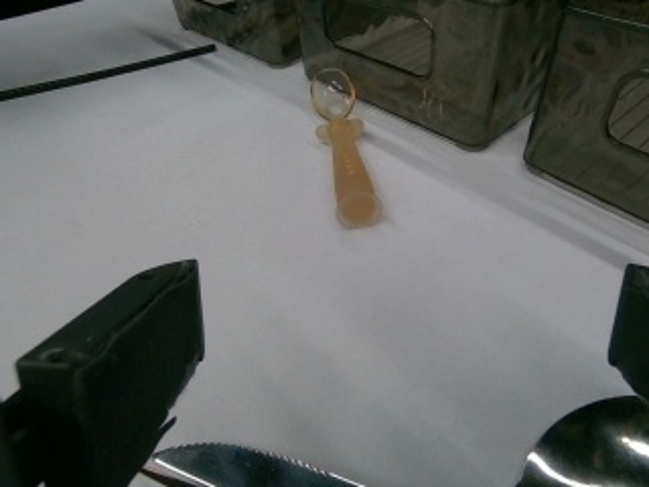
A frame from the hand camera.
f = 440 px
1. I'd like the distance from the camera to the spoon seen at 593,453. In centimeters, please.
11.6 centimeters
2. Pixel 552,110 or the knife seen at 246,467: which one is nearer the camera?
the knife seen at 246,467
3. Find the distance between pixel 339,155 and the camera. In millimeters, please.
227 millimeters
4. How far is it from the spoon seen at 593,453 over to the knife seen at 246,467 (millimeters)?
99 millimeters
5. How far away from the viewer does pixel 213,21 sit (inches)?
14.2 inches
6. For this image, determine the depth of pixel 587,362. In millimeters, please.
143 millimeters
